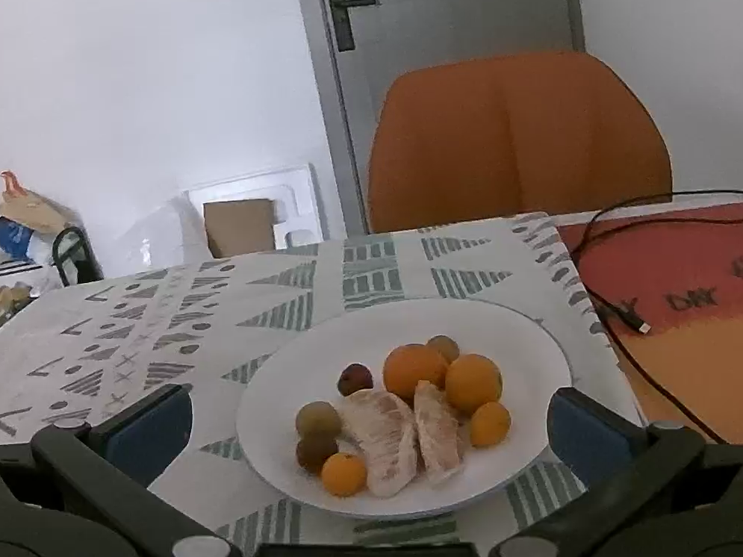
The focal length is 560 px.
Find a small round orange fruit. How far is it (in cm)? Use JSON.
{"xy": [343, 473], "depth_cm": 29.7}
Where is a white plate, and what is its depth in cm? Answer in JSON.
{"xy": [302, 371], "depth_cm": 39.1}
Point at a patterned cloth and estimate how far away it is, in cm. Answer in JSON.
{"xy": [86, 351], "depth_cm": 52.2}
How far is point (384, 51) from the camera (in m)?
1.719
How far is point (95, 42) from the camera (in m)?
1.713
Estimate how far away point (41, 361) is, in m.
0.518
